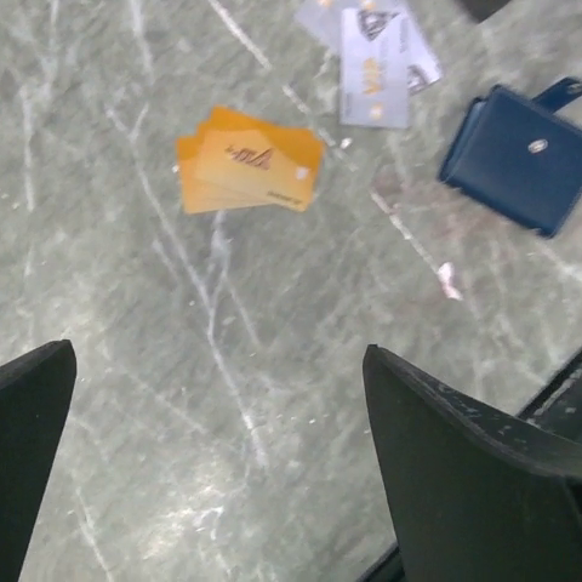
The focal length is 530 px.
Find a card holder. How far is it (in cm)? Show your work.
Pixel: (526, 157)
Endpoints: (494, 209), (566, 78)
Span in pixels = √((566 − 494)² + (209 − 78)²) = 149 px
Real span ≈ 11.2 cm
Depth = focal length × real span / span in pixels = 530 × 11.2 / 149 = 39.8 cm
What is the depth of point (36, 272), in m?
0.358
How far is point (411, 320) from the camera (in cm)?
40.3
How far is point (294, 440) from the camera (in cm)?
39.1
